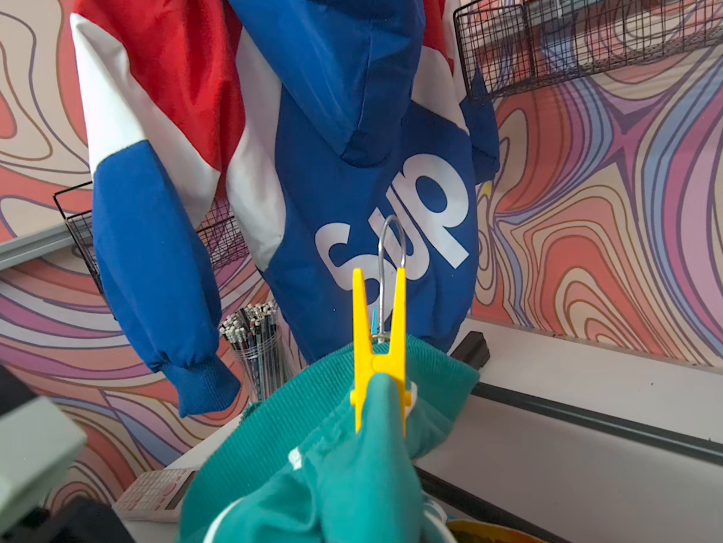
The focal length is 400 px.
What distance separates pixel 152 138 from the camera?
0.28 metres

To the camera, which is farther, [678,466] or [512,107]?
[512,107]

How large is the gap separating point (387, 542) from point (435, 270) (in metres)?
0.40

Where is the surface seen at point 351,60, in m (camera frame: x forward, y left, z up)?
(0.299, 0.007, 0.147)

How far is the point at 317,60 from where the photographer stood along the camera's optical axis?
0.30 metres

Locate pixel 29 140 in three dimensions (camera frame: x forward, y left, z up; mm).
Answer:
(564, 459, 169)

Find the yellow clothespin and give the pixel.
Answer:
(378, 349)

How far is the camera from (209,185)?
0.31 meters

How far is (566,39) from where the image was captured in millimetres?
516

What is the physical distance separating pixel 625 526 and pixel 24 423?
46.7cm

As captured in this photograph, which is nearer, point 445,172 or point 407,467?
point 407,467

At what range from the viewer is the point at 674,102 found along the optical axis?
1.524 ft

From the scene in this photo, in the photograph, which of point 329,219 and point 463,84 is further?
point 463,84

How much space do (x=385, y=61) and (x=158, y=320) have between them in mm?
242

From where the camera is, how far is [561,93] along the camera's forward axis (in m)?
0.55

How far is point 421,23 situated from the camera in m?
0.31

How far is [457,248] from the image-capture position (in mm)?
456

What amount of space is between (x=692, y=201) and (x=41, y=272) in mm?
882
